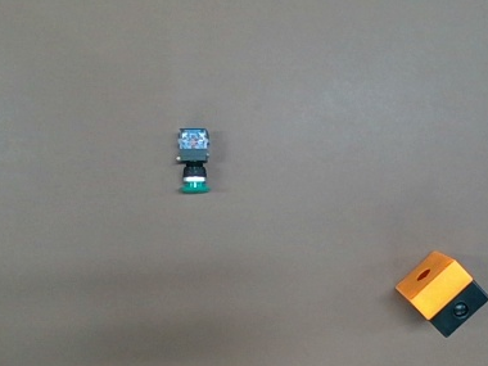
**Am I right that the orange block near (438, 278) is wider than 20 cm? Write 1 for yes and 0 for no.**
0

